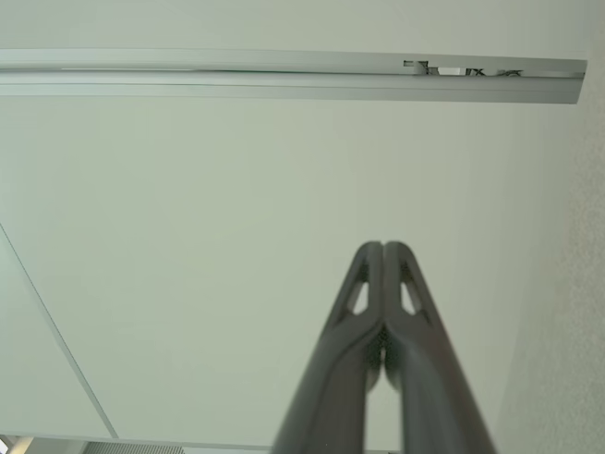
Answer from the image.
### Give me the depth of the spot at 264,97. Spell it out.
twenty-eight inches

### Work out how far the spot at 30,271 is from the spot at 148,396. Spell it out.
sixteen inches

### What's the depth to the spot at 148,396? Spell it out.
forty-eight inches

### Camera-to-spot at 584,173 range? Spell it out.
twelve inches

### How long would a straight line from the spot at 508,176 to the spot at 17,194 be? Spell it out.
thirty-four inches

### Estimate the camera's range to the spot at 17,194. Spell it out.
thirty-six inches

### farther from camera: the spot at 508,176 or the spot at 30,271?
the spot at 30,271

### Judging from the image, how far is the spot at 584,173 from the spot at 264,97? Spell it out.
twenty inches

